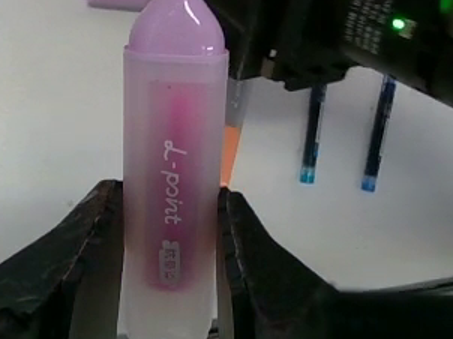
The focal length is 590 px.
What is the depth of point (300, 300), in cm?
7.6
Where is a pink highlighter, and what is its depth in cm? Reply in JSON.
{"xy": [176, 56], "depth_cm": 12.8}
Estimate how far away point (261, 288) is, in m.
0.081
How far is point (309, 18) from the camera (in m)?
0.255
